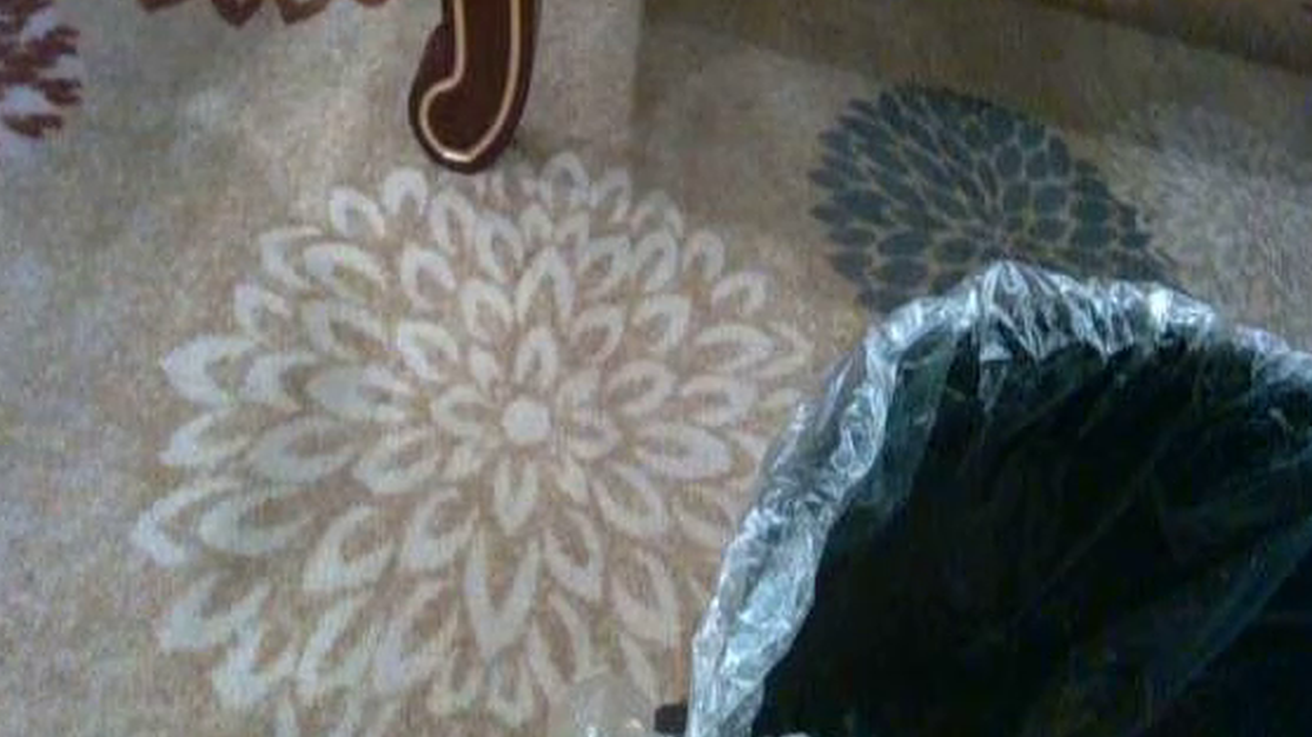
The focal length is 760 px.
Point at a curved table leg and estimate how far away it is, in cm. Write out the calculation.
Pixel: (472, 76)
Edges: (437, 30), (533, 38)
Apparent size = sqrt((533 - 437)^2 + (38 - 30)^2) = 96 px
True size: about 6.9 cm
Depth = focal length * true size / apparent size = 760 * 6.9 / 96 = 54.6 cm
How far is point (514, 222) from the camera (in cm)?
59.0
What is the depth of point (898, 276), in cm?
64.9
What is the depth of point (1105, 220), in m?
0.75
